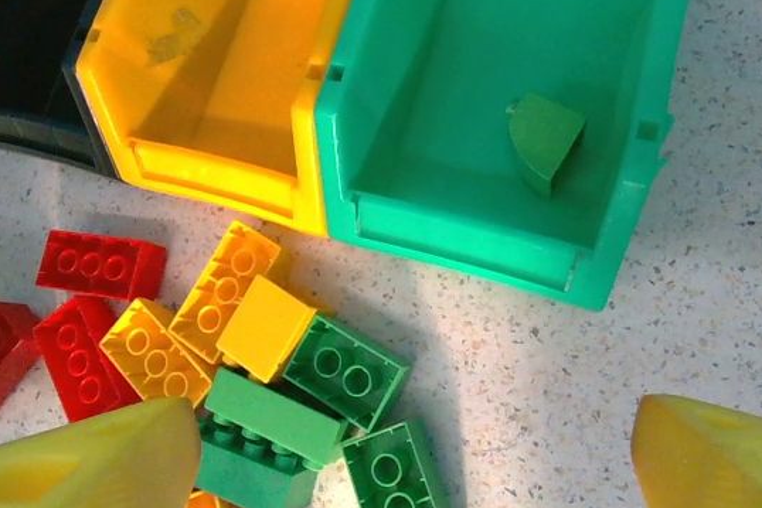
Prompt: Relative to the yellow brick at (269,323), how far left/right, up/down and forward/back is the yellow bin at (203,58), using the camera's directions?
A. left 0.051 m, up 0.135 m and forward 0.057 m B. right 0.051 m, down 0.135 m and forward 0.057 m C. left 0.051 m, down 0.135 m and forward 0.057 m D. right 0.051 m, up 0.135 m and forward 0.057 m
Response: A. left 0.051 m, up 0.135 m and forward 0.057 m

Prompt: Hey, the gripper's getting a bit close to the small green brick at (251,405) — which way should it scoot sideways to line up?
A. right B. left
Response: B. left

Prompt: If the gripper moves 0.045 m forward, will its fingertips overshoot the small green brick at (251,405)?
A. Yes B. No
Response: B. No

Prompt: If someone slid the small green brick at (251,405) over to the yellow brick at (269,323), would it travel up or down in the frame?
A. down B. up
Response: B. up

